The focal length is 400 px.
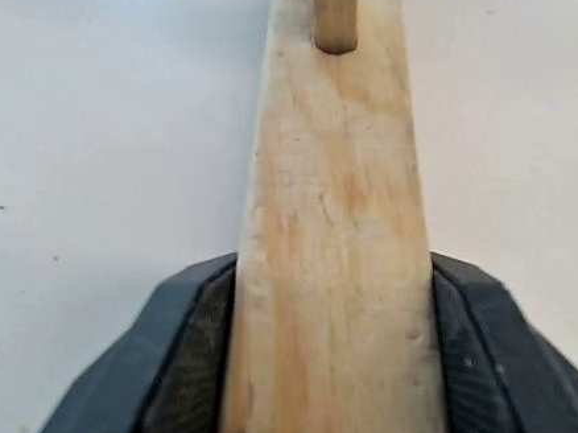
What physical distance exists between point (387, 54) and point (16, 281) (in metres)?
0.114

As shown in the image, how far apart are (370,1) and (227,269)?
9.3 cm

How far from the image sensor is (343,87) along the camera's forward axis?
10.7 cm

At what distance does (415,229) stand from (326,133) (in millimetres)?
33

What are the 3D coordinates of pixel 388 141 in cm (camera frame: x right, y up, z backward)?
(2.5, 1.9, -9.9)

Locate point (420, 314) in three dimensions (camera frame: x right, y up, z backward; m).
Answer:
(0.027, -0.020, -0.079)

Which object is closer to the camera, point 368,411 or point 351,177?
point 368,411

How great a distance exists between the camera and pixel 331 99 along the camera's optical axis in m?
0.106

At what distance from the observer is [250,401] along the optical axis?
7.4 centimetres

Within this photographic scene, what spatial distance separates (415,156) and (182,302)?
0.208ft

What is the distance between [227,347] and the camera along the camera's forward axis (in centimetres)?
8.0

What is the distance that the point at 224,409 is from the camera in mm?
74

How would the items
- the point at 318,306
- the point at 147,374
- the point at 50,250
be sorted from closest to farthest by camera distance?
the point at 147,374, the point at 318,306, the point at 50,250

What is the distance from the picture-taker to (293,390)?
0.074 meters

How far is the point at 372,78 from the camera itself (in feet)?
0.355

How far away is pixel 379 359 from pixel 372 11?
10.0 centimetres

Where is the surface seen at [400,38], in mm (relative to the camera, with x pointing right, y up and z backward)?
(32, 51, -114)

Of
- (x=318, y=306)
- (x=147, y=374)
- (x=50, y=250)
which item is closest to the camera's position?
(x=147, y=374)

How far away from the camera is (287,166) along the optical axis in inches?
3.84

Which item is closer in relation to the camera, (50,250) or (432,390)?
(432,390)

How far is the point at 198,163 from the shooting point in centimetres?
12.4

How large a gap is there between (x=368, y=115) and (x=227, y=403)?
0.244 feet
